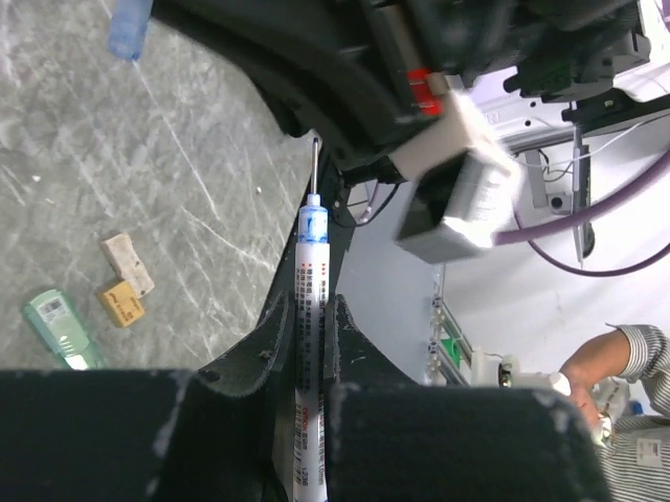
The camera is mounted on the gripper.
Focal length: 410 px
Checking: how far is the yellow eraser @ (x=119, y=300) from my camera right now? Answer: ~324 millimeters
